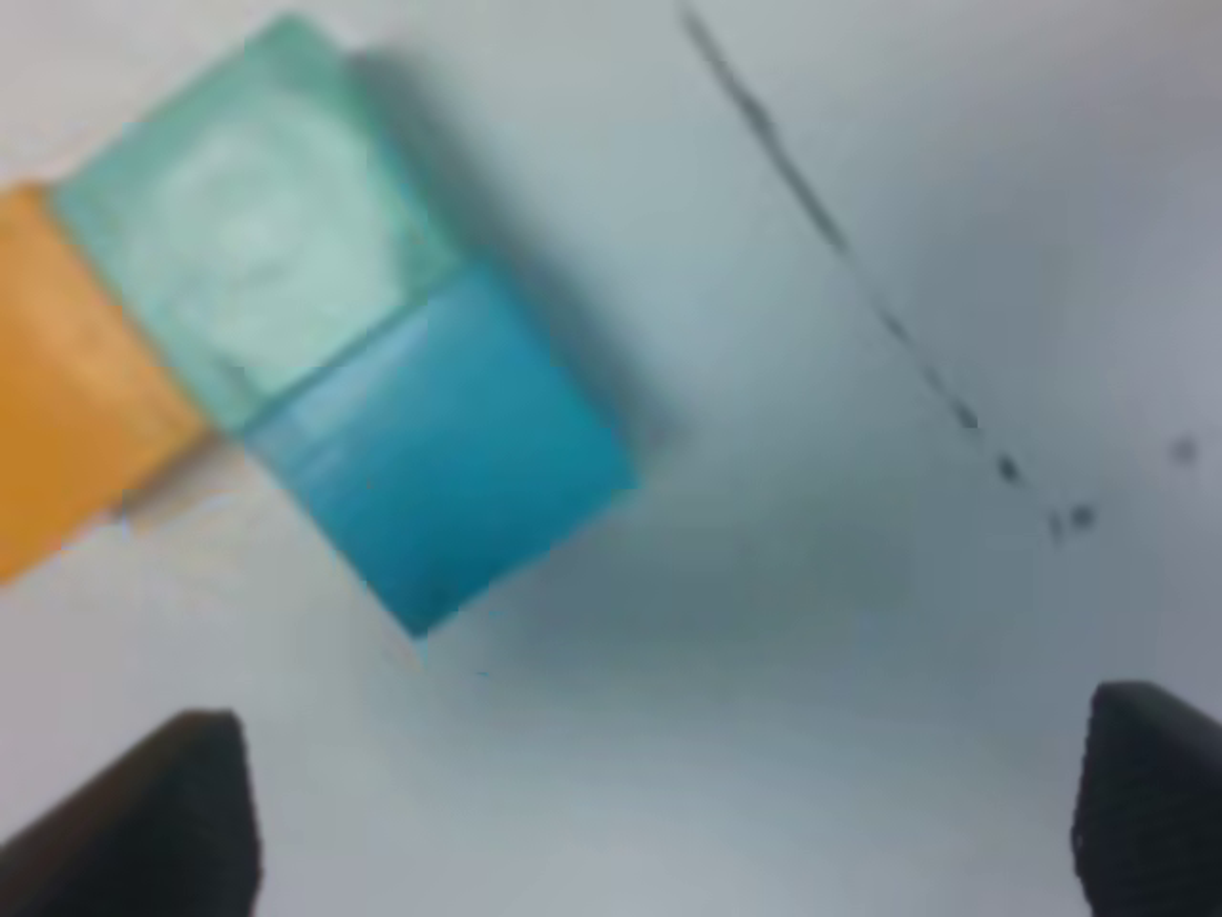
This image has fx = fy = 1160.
<question>I'd like to know the width of the teal block located at (256, 220). Reply in plain English.</question>
<answer>The real width of the teal block located at (256, 220) is roughly 4.0 centimetres.</answer>
<question>I'd like to know the width of the blue block located at (443, 453). Reply in plain English.</question>
<answer>The real width of the blue block located at (443, 453) is roughly 3.9 centimetres.</answer>
